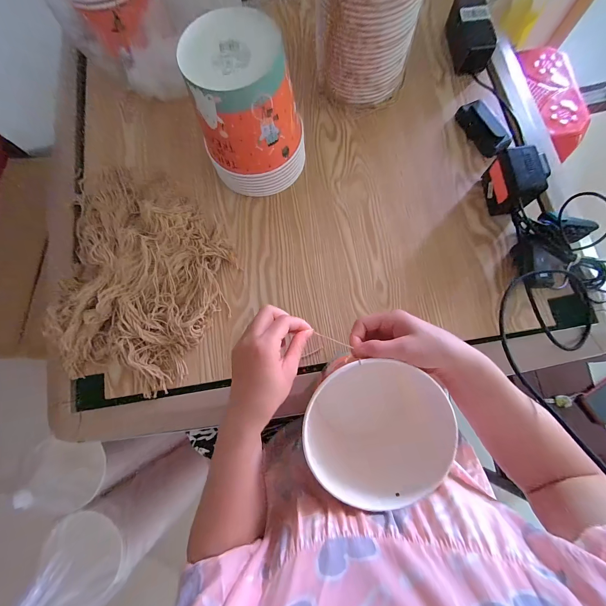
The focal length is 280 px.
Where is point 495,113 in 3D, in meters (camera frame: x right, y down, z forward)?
(0.348, -0.343, 0.502)

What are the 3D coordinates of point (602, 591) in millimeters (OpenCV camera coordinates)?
(196, 189, 182)

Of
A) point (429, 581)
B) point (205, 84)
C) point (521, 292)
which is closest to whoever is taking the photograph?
point (429, 581)

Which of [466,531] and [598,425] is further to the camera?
[598,425]

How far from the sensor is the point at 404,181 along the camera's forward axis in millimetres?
501

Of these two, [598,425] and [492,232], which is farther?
[598,425]

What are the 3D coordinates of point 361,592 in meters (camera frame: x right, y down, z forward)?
(0.047, 0.232, 0.223)

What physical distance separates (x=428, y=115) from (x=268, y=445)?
2.324 feet

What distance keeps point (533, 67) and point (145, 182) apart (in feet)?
3.521

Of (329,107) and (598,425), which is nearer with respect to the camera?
(329,107)

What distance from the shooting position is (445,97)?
53.5 cm

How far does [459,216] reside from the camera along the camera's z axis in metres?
0.482

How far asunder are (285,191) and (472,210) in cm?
33.0

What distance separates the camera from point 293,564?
10.14 inches

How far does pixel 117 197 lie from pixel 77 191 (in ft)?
0.356

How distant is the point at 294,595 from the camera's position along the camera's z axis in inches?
9.17

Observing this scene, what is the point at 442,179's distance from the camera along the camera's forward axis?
500 mm

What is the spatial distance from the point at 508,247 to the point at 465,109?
278 mm

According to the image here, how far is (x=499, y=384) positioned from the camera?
0.992 feet

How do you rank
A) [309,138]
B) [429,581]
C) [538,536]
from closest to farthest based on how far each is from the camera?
[429,581]
[538,536]
[309,138]

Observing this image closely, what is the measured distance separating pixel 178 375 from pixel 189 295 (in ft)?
0.425

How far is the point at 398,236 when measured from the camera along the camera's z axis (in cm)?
47.5

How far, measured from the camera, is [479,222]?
477 mm
